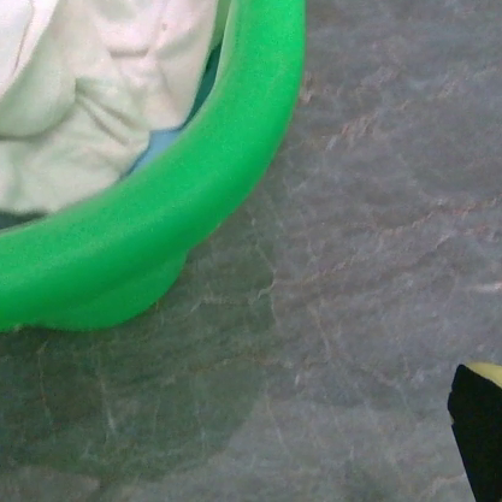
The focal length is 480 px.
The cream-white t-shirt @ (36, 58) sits 13.4 cm from the gripper's fingertips.
